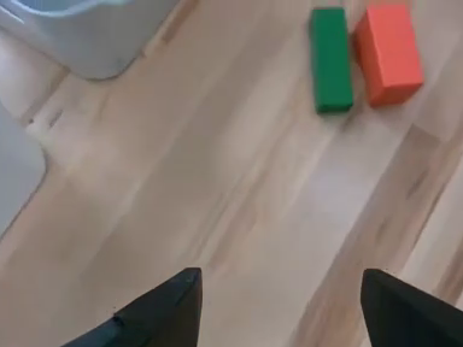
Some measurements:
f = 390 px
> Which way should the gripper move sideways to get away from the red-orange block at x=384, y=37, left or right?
left
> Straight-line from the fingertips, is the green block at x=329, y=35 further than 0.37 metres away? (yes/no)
No.
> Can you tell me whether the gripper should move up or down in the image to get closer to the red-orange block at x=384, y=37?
up
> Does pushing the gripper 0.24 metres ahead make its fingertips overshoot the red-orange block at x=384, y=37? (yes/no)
Yes.
